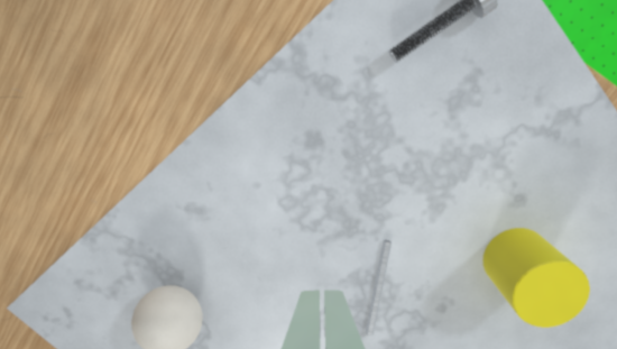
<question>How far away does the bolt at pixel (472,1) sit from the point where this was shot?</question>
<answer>8.5 inches.</answer>
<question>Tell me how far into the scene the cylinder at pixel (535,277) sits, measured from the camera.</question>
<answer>8.7 inches.</answer>
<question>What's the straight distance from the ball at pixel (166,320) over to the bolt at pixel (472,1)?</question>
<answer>9.0 inches.</answer>
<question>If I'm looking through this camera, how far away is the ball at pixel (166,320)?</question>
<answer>9.4 inches.</answer>
